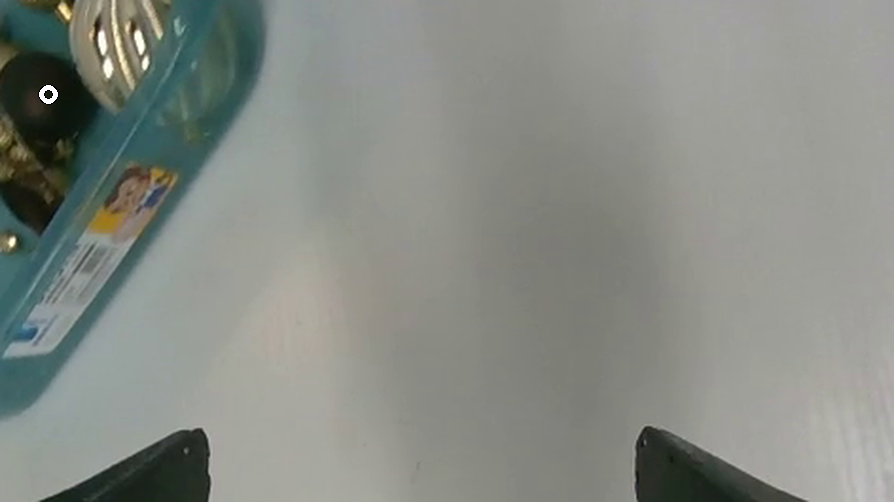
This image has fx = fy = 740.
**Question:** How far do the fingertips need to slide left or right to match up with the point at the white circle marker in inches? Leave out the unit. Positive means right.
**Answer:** -7.8

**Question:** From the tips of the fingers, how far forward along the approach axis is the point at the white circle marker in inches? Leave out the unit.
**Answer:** 10.8

